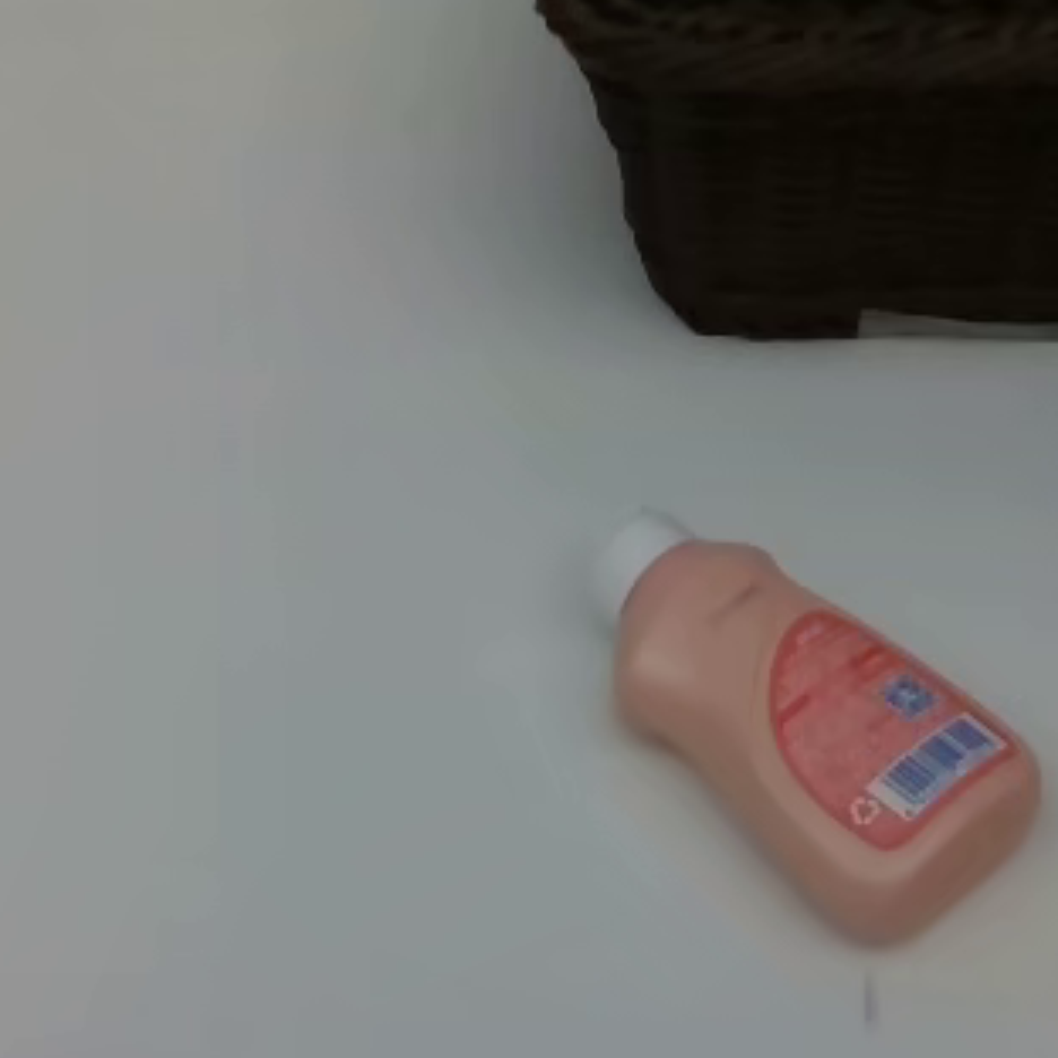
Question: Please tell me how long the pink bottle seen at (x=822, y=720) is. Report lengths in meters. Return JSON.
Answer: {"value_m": 0.111}

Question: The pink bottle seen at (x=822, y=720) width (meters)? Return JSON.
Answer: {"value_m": 0.047}

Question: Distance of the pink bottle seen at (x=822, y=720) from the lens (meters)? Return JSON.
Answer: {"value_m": 0.418}

